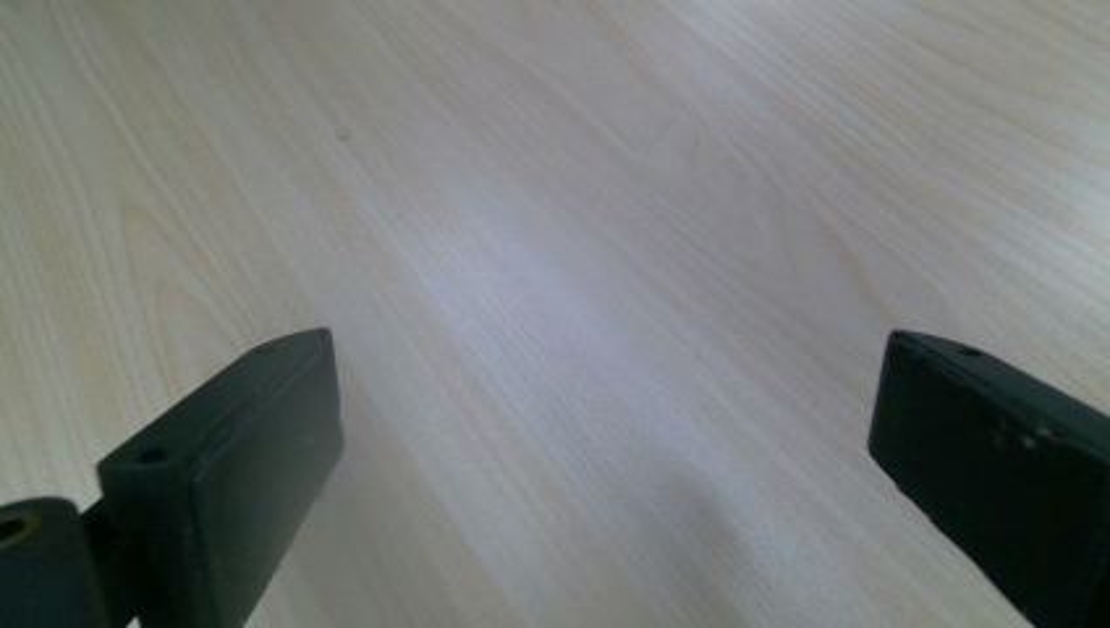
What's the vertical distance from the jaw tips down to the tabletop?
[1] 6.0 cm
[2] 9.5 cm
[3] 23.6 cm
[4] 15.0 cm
1
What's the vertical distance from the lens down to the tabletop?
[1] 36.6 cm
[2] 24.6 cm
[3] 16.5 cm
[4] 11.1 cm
3
